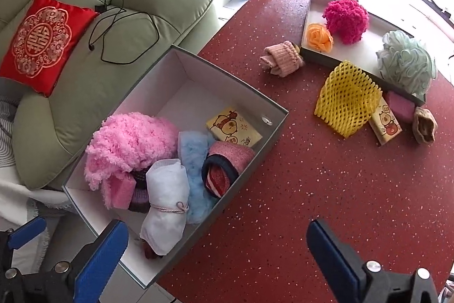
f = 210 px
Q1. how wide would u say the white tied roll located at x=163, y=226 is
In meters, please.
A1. 0.047 meters.

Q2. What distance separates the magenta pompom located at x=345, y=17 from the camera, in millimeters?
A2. 285 millimeters.

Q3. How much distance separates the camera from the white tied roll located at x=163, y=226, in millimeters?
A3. 255 millimeters.

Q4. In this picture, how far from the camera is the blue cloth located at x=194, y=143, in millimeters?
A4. 300 millimeters.

